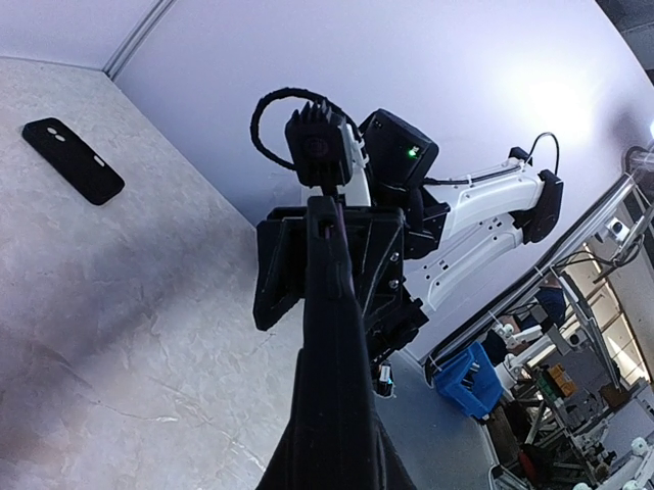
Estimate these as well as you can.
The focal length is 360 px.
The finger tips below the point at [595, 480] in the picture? No.
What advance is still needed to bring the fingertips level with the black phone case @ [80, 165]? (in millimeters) 308 mm forward.
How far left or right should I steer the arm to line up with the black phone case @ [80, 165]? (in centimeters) 30.3 cm to the left, roughly.
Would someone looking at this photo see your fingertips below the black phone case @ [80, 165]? Yes.
